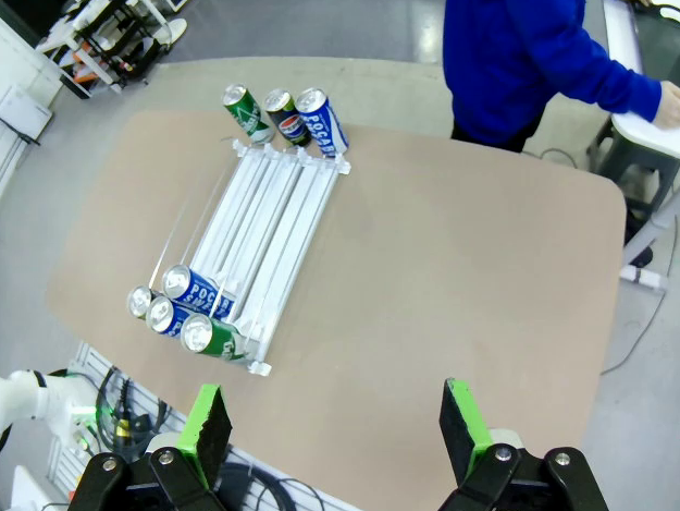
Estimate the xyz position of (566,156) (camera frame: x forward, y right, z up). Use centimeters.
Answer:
(150.3, 99.0, 44.1)

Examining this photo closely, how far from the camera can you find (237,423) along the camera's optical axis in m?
0.578

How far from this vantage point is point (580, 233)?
20.62 inches

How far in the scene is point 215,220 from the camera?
2.353 feet

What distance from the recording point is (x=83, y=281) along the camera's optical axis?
0.801 meters

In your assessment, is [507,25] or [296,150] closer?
[507,25]

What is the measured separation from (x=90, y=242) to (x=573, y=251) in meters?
1.010

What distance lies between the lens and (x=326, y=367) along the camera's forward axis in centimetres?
56.9

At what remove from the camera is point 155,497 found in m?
0.089

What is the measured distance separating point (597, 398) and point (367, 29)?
87.43 inches

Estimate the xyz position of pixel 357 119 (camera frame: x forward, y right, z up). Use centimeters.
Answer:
(184.5, 8.3, 66.1)

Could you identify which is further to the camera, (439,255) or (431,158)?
(431,158)

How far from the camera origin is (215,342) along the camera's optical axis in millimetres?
491

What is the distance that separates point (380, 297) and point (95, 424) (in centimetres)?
78.1

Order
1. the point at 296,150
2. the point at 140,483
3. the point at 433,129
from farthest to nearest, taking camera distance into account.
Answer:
the point at 433,129, the point at 296,150, the point at 140,483

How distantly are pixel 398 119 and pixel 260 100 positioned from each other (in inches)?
32.38

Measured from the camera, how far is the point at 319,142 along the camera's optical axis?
0.659 m

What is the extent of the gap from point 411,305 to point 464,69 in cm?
51.0

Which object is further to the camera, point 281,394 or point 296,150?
point 296,150

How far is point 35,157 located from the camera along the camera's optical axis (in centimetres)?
286.3

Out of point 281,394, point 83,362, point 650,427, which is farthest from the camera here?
point 650,427

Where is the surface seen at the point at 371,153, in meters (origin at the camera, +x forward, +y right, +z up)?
(0.674, 0.055, 0.179)

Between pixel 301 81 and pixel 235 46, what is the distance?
0.769 m
